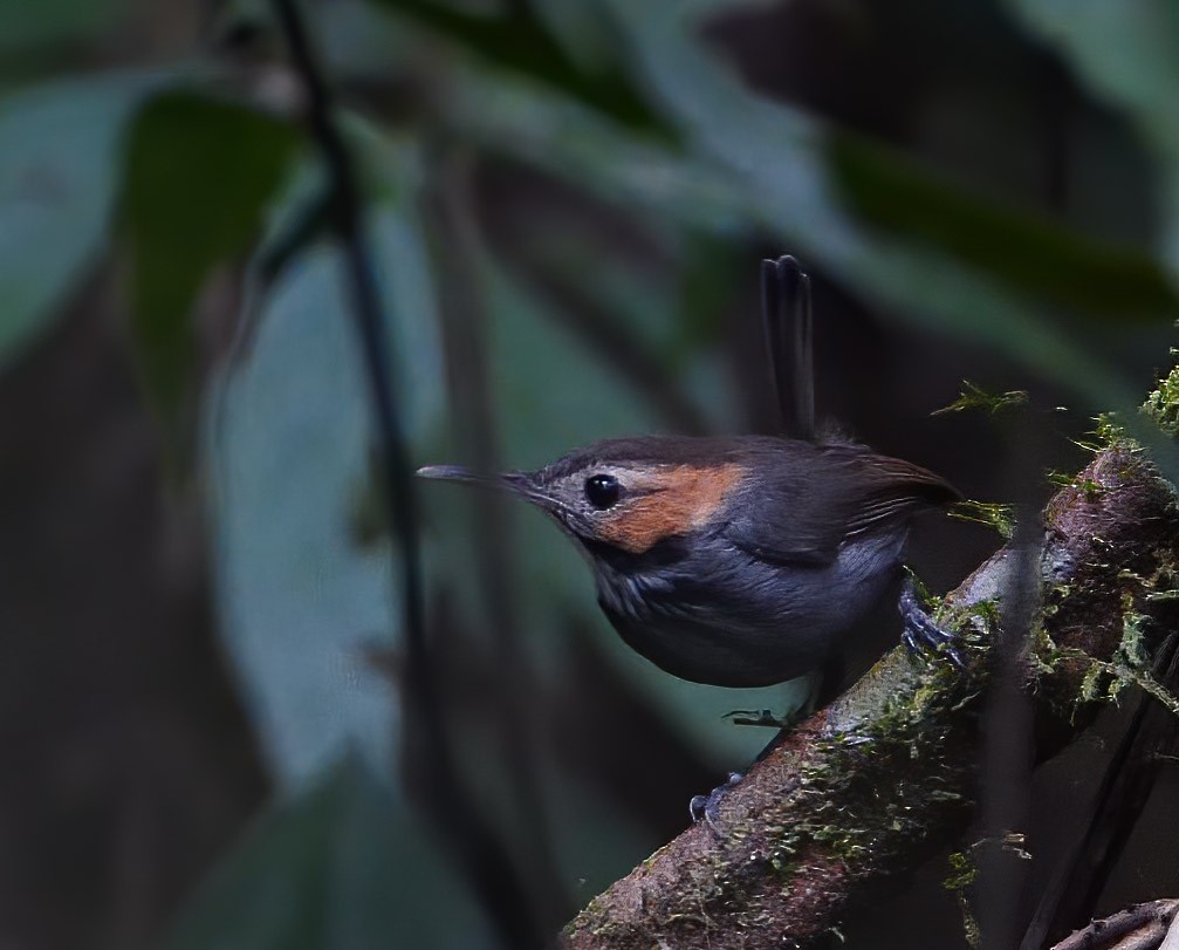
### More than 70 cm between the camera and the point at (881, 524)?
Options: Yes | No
No

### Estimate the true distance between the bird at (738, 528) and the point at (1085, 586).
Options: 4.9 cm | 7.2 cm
7.2 cm

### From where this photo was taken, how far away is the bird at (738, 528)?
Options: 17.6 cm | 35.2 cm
35.2 cm

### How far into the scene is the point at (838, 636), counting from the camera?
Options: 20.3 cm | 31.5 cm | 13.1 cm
31.5 cm

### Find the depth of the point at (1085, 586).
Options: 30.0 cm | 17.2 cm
30.0 cm

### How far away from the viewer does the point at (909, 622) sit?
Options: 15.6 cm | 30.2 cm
30.2 cm

